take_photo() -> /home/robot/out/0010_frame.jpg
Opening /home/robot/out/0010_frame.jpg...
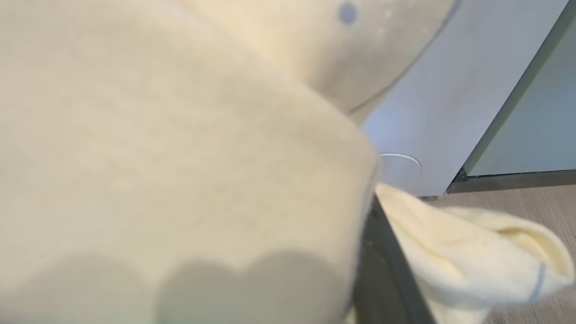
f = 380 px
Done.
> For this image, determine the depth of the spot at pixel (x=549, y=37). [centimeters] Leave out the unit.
29.3
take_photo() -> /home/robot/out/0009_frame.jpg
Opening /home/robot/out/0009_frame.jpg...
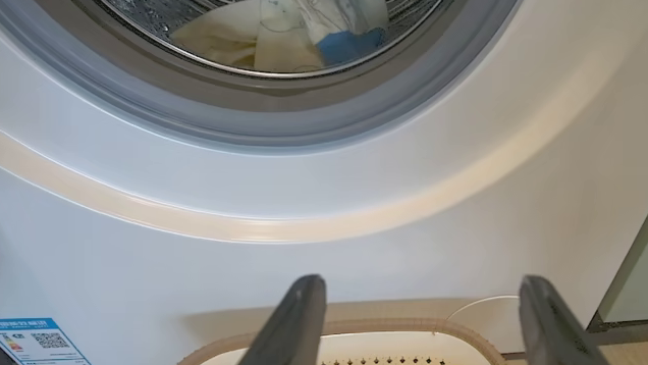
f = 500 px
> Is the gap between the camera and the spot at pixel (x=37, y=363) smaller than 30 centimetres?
no
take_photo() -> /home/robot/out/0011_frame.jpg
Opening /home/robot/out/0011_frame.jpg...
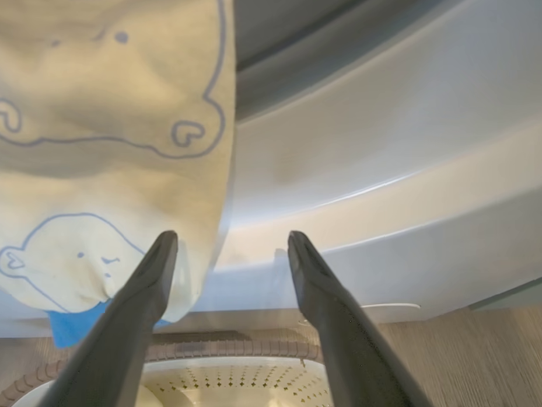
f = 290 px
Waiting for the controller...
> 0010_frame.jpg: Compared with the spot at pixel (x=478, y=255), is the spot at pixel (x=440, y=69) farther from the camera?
yes
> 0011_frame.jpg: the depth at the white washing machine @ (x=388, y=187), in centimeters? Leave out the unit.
12.2
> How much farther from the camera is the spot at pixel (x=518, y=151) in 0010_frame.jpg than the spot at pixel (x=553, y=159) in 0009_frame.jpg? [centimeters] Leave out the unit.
10.0
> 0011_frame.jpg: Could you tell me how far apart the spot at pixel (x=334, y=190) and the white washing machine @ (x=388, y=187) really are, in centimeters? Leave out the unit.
2.2
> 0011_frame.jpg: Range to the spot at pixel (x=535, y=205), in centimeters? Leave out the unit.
13.6
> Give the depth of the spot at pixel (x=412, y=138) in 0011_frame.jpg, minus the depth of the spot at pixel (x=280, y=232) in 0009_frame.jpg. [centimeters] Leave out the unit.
-30.5
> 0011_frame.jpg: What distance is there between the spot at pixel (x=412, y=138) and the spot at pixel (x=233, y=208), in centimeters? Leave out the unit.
7.6
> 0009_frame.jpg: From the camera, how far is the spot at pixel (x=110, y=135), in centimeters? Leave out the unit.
37.0
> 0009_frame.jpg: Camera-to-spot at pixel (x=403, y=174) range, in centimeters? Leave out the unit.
37.8
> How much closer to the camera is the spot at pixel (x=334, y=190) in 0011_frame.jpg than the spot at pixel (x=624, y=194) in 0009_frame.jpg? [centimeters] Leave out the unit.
23.8
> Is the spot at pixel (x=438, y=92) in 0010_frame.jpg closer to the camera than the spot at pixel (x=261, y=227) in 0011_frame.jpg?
no
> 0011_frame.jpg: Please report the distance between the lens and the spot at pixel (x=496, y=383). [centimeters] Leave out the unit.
36.1
